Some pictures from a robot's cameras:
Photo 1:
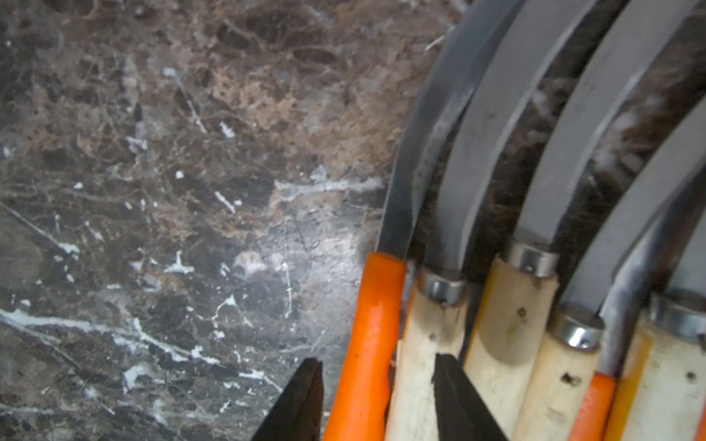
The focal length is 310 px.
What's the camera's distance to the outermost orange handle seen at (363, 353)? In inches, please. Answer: Approximately 4.9 in.
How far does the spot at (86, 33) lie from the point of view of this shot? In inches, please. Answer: Approximately 4.6 in.
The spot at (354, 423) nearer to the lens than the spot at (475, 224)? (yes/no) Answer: No.
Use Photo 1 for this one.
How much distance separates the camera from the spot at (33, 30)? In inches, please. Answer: Approximately 4.7 in.
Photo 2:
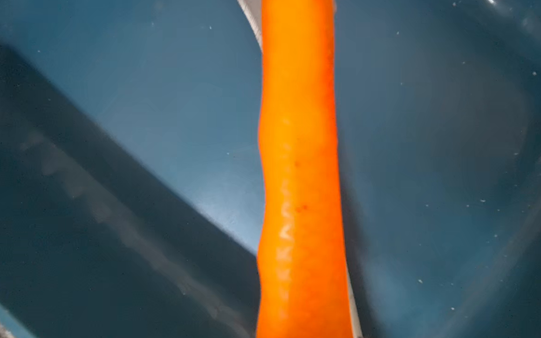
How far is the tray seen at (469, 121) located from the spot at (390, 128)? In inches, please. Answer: Approximately 1.5 in.
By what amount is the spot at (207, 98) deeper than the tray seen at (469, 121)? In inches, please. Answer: Approximately 1.6 in.
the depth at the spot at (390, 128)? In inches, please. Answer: Approximately 6.1 in.
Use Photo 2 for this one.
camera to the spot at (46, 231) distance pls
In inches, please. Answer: Approximately 7.3 in.
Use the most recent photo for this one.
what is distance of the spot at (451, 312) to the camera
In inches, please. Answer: Approximately 5.7 in.
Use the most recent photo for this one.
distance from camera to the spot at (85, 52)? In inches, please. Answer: Approximately 8.1 in.
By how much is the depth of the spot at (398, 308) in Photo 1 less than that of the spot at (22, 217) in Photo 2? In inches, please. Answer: 2.5 in.
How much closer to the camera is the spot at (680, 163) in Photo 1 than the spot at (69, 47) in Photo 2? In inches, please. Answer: 5.2 in.
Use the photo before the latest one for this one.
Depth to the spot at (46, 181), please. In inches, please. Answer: Approximately 5.8 in.
